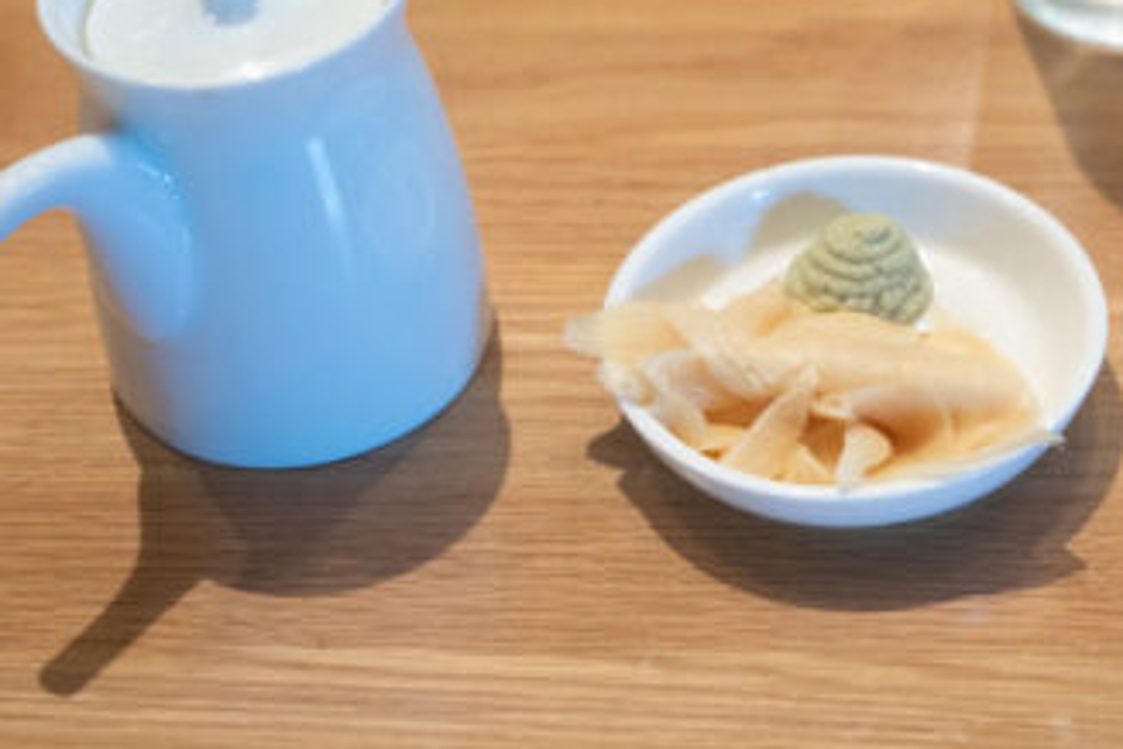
(1) Would you say the small white bowl at (966, 280) is behind the light blue teapot at (255, 166), depth-wise, from the camera's view? True or false?
Solution: True.
(2) Determine whether the teapot lid at (231, 1) is positioned at a distance of less than 90 cm from the camera. True or false?
Solution: True.
(3) What's the spatial distance between the surface at (640, 376) and the light blue teapot at (255, 166)?
Solution: 6.8 cm.
(4) Say whether the surface at (406, 176) is located less than 30 cm from the camera that shot this. True or false?
Solution: False.
(5) Work out how far the surface at (640, 376) is from the camera's viewpoint.
Solution: 48.6 cm.
(6) The small white bowl at (966, 280) to the teapot lid at (231, 1), how far?
Solution: 13.6 cm.
(7) distance from the surface at (121, 702) to the surface at (379, 29)?
Solution: 11.1 cm.
(8) Estimate how far from the lens the surface at (379, 29) is.
Solution: 46.2 cm.
